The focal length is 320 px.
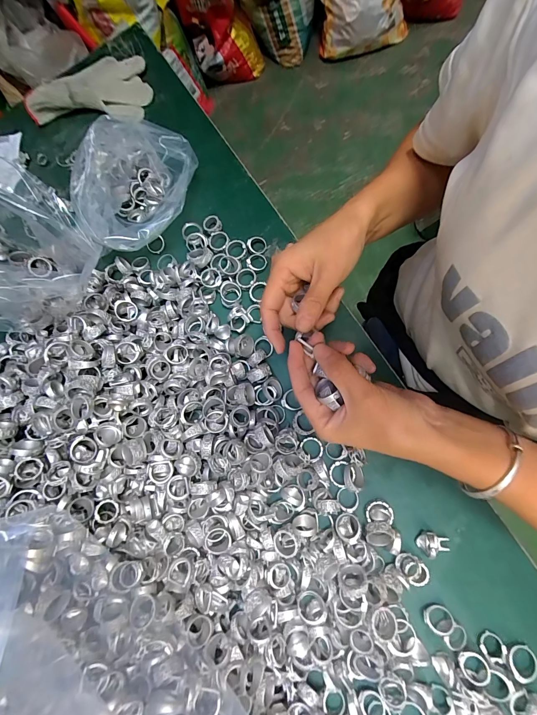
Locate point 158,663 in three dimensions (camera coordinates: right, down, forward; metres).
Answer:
(-0.090, 0.252, 0.266)

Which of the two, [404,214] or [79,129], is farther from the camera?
[79,129]

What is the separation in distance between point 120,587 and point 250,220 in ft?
1.41

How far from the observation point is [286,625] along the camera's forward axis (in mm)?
302

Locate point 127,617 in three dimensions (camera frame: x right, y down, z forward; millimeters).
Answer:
(-125, 230, 286)

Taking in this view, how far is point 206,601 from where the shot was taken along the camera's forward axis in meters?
0.31

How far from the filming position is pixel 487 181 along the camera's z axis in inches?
7.81

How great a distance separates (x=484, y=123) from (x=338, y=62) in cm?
154.1

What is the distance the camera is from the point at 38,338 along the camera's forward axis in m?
0.40

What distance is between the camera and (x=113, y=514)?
336 millimetres

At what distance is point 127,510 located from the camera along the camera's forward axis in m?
0.33

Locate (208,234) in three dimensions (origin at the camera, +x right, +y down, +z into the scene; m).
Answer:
(-0.078, -0.161, 0.423)

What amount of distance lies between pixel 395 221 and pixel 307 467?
0.27m

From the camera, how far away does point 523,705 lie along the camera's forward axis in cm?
28.2

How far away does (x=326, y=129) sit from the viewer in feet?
4.34

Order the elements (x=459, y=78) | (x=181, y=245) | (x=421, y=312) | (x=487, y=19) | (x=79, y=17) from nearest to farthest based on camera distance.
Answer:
(x=487, y=19), (x=459, y=78), (x=421, y=312), (x=181, y=245), (x=79, y=17)

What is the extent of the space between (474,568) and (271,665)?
0.21 metres

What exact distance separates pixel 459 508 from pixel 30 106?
791 millimetres

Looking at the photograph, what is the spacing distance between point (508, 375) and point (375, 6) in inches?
66.01

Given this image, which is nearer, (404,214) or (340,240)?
(340,240)

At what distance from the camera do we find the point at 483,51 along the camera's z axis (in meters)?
0.21

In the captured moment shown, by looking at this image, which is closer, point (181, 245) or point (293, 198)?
point (181, 245)

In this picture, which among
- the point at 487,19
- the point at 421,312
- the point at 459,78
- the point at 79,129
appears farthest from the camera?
the point at 79,129
